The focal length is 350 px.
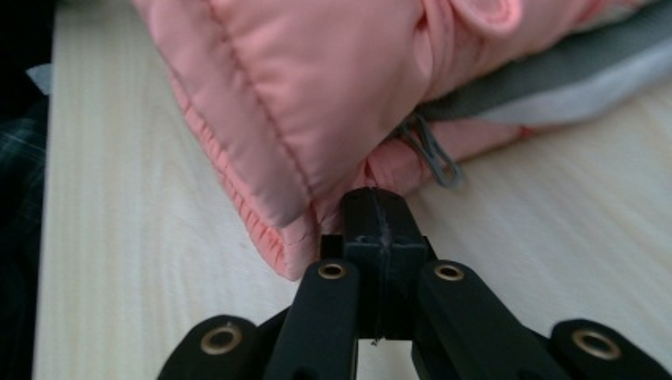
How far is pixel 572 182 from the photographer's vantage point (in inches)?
4.91

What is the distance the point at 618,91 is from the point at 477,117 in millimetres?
49

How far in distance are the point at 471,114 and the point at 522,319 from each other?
69 mm

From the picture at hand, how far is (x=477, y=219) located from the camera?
0.127 m

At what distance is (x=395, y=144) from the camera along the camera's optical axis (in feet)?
0.378

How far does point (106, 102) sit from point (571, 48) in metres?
0.240

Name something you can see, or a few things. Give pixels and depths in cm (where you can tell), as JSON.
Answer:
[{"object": "glove", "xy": [317, 81]}, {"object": "grey clip", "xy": [431, 154], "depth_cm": 11.5}]

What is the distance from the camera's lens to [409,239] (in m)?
0.075

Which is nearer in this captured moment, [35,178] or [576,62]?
[576,62]

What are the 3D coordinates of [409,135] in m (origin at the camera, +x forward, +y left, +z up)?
(0.118, -0.025, 0.019)

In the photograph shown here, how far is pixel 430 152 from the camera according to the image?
0.115 m

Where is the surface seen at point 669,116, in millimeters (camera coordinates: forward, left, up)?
(128, -125, 27)

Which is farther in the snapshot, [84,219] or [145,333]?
[84,219]

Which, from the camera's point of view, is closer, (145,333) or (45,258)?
(145,333)

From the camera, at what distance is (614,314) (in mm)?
105

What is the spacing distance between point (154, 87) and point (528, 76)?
0.195m

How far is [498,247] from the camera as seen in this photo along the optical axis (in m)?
0.121

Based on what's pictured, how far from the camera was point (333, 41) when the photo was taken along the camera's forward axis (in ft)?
0.292
